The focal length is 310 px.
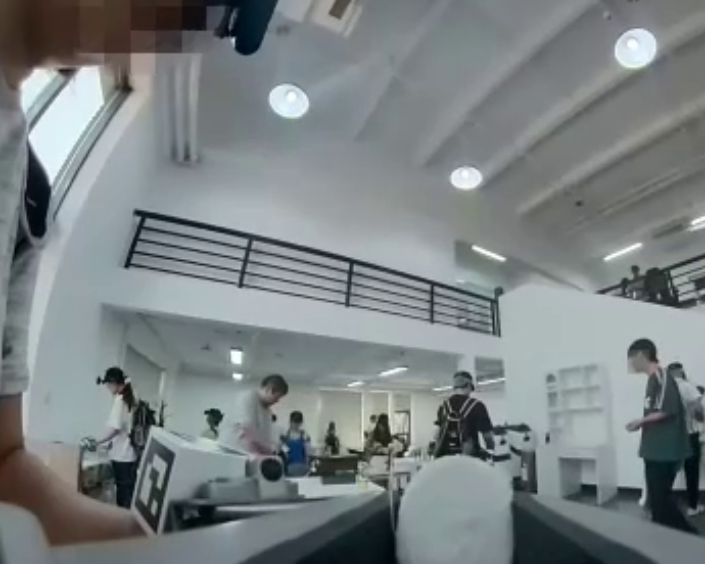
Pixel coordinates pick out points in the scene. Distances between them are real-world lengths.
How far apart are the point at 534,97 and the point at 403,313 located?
15.530ft

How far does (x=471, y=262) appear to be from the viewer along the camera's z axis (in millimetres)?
7088

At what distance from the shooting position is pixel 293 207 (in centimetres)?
559.6

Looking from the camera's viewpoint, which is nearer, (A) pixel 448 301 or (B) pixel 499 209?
(A) pixel 448 301

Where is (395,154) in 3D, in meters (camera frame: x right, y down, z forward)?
(0.806, -2.756, 6.629)

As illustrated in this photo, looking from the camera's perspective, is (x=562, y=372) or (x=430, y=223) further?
(x=430, y=223)

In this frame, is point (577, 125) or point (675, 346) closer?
point (675, 346)

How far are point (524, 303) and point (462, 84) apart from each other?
165.66 inches

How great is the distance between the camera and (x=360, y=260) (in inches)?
214.78

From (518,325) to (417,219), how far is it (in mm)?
3009

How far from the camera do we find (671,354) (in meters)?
2.50

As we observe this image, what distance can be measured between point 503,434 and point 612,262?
7566 mm

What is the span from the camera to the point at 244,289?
4590mm

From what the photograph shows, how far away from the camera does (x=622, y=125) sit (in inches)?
174.93

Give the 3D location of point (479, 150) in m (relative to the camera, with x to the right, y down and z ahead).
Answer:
(2.530, -2.947, 6.199)

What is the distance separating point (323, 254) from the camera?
17.303ft

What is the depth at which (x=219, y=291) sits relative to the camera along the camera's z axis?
4.47 meters
